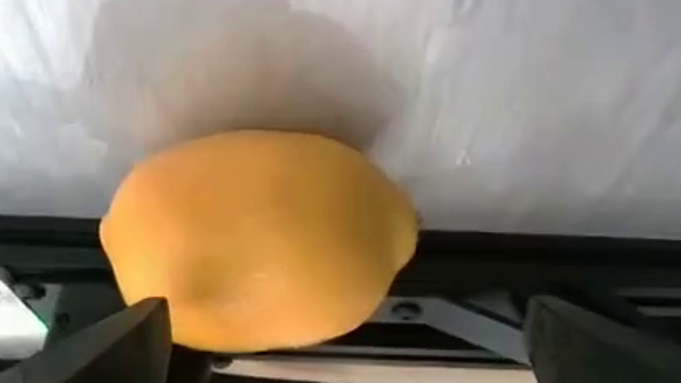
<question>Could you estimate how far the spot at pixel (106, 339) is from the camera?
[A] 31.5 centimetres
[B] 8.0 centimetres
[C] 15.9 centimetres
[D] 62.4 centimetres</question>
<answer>[B] 8.0 centimetres</answer>
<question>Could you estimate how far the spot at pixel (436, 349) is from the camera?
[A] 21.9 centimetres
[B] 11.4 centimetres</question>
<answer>[A] 21.9 centimetres</answer>
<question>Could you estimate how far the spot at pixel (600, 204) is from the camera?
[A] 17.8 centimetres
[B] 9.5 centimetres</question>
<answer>[A] 17.8 centimetres</answer>
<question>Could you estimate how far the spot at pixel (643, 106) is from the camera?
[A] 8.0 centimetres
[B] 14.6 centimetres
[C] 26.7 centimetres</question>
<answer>[B] 14.6 centimetres</answer>
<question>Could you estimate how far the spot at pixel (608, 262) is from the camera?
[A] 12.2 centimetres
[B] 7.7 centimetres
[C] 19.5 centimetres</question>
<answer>[C] 19.5 centimetres</answer>
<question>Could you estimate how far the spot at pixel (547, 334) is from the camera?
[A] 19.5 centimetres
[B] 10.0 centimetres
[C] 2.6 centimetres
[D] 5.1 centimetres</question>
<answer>[B] 10.0 centimetres</answer>
